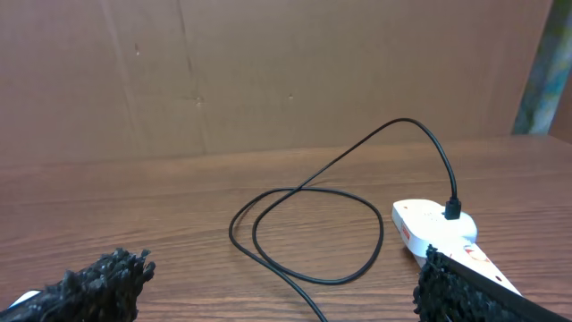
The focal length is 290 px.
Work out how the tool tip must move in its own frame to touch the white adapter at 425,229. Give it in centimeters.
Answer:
14.5 right, 11.6 down, 16.8 forward
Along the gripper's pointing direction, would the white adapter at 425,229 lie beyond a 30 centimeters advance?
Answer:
No.
